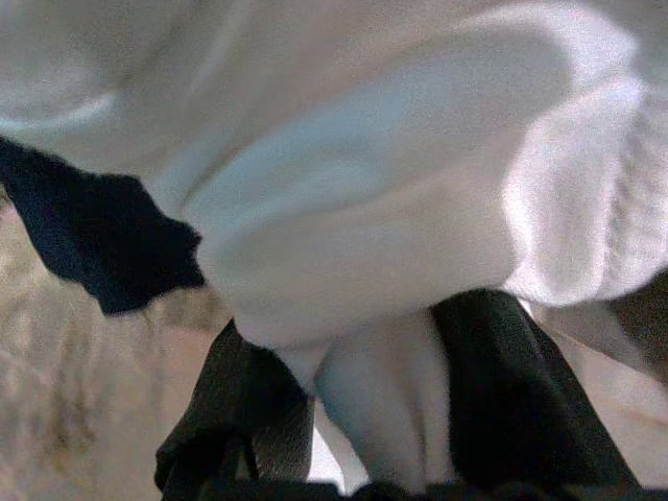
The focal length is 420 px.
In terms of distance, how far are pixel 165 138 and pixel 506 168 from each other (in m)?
0.050

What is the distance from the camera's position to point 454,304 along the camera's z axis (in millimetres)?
64

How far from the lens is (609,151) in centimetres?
6.4

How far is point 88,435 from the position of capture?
901mm

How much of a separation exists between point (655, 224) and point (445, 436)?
4.7cm

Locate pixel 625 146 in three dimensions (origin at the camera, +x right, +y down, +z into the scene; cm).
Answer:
(4.5, -1.5, 6.4)

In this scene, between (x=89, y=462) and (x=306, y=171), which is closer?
(x=306, y=171)

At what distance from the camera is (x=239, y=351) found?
0.063 m

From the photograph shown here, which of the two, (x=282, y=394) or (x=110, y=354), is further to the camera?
(x=110, y=354)

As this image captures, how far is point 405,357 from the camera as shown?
0.060m

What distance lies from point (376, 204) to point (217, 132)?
25mm

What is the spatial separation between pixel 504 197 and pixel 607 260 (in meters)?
0.023

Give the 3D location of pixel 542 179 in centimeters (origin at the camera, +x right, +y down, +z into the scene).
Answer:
(3.2, -1.0, 6.4)

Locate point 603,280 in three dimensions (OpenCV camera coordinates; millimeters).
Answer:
(46, 6, 71)

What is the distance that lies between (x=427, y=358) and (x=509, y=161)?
0.102ft

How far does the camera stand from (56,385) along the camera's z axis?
1021 millimetres

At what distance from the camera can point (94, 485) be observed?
82.7 centimetres

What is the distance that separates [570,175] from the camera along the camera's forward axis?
0.212ft

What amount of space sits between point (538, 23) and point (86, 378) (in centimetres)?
118.6

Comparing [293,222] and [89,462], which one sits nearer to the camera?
[293,222]

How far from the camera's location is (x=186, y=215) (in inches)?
2.56
